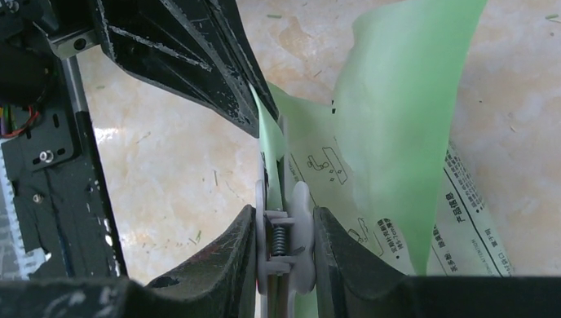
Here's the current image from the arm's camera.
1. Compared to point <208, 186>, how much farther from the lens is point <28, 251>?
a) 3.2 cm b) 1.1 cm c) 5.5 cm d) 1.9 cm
c) 5.5 cm
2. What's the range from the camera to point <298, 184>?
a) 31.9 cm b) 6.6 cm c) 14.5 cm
c) 14.5 cm
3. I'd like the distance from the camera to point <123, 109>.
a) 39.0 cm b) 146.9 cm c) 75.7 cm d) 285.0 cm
a) 39.0 cm
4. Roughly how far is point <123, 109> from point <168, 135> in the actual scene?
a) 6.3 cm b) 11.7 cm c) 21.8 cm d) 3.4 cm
a) 6.3 cm
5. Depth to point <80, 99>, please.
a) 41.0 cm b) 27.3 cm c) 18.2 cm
a) 41.0 cm
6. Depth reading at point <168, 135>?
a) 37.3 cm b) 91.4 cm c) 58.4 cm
a) 37.3 cm
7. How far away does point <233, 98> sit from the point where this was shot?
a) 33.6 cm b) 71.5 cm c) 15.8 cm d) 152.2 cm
c) 15.8 cm
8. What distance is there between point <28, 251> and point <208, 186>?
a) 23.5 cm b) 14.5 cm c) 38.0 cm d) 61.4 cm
a) 23.5 cm
